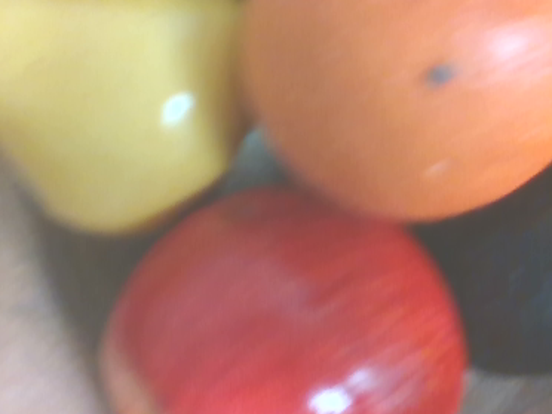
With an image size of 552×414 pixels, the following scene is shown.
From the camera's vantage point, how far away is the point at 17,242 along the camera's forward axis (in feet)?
0.745

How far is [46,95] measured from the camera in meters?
0.195

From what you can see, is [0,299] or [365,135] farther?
[0,299]

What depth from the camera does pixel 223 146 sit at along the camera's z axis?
202 millimetres

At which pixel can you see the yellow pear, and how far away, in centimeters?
[70,76], 19.3 centimeters

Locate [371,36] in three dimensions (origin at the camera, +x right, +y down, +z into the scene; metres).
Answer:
(0.017, -0.030, 0.156)

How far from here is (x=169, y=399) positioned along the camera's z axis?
0.184m

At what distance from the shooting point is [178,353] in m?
0.184

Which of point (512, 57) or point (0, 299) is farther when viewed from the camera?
point (0, 299)

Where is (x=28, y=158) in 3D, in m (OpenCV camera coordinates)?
(-0.056, -0.011, 0.203)

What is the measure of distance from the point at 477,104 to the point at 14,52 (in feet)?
0.333

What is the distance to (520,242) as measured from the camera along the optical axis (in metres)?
0.196

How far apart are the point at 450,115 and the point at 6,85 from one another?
0.325ft

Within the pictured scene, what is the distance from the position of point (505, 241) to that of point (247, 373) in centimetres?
6.3

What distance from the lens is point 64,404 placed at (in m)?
0.230

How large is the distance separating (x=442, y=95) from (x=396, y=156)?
14mm

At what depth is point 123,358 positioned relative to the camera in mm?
194
